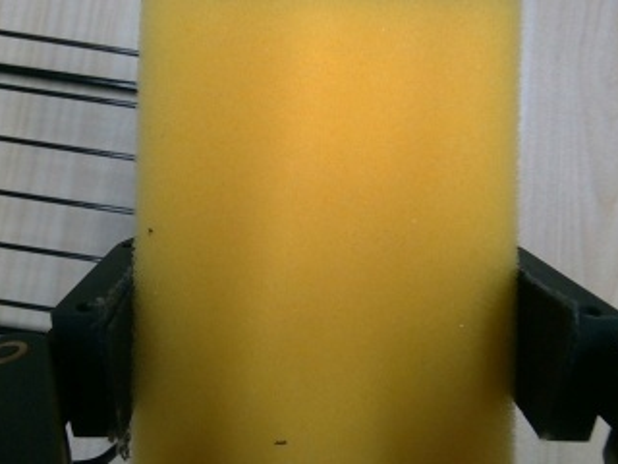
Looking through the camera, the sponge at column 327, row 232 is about 7 centimetres away.
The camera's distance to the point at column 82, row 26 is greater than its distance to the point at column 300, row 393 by 10 centimetres.
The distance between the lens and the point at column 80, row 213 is 16 centimetres.
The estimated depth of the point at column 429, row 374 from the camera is 7 centimetres.
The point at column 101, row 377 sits 7 centimetres from the camera.
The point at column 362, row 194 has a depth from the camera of 7 centimetres.
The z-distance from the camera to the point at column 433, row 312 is 7 centimetres.
